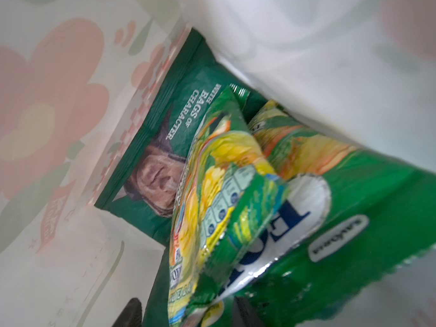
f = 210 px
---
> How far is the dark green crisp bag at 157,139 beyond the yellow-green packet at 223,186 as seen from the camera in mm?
The dark green crisp bag at 157,139 sits 109 millimetres further back.
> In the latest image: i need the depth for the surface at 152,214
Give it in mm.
Around 225 millimetres.
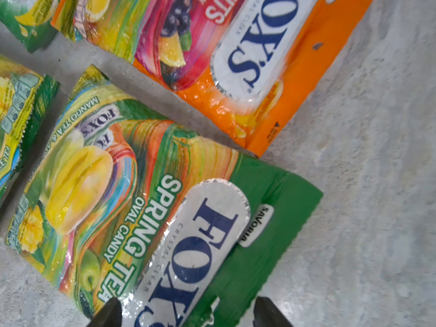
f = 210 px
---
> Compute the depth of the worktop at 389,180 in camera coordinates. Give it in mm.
Its depth is about 143 millimetres.
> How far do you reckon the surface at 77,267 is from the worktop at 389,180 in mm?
They're about 186 millimetres apart.
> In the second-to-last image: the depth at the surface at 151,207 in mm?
I'd estimate 221 millimetres.
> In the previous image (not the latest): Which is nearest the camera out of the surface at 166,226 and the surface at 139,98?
The surface at 139,98, it seems.
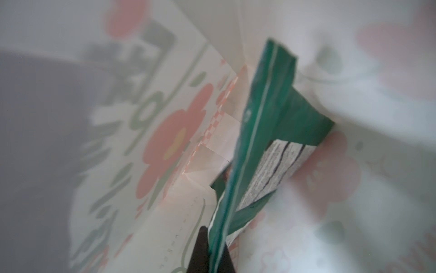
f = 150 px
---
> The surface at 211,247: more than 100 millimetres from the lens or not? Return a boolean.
False
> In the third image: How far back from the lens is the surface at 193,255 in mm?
69 millimetres or so.
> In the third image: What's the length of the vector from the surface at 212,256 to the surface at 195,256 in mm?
It's about 8 millimetres.
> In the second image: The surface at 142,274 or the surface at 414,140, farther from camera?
That would be the surface at 414,140.
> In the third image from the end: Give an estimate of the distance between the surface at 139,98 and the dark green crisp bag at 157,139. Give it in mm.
About 38 millimetres apart.
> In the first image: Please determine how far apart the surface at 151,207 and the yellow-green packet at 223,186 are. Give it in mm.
Close to 156 millimetres.
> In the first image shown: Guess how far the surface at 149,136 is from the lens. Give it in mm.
The camera is 198 millimetres from the surface at 149,136.
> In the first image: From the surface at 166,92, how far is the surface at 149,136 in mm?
My estimate is 40 millimetres.
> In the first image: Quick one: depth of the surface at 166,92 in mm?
Looks like 187 millimetres.
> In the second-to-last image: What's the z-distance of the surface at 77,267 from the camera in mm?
Maybe 103 millimetres.
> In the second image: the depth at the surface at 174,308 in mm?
96 millimetres.
